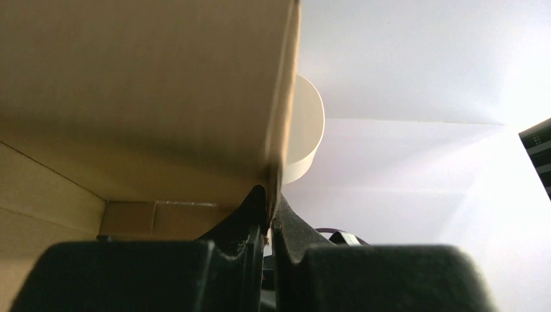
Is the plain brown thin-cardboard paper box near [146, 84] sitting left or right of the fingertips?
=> left
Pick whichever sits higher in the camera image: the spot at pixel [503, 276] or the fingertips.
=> the fingertips
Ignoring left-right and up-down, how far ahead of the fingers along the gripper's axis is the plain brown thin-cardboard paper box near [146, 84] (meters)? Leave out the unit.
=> 0.013
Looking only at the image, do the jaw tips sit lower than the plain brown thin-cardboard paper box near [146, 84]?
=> yes
